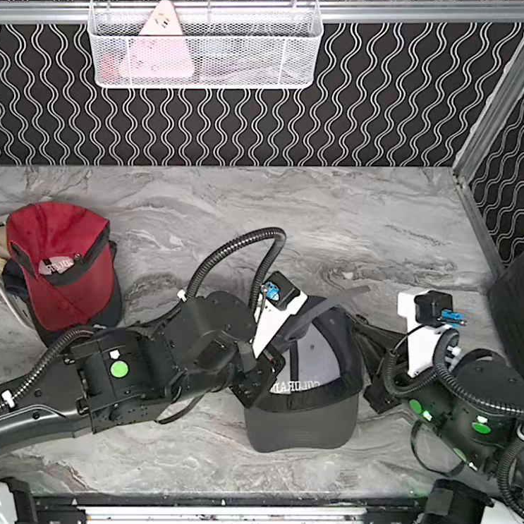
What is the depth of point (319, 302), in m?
0.652
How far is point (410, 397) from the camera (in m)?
0.571
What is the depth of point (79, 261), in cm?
94.1
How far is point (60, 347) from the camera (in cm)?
46.6
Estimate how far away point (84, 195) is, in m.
1.181
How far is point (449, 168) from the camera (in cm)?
125.6
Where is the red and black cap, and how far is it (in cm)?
(63, 258), 95.3 cm
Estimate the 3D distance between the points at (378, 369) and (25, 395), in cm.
40.6
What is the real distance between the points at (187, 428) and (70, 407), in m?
0.462
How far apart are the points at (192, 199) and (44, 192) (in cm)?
33.4
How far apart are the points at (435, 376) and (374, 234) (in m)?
0.590
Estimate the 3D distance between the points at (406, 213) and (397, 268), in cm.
15.9
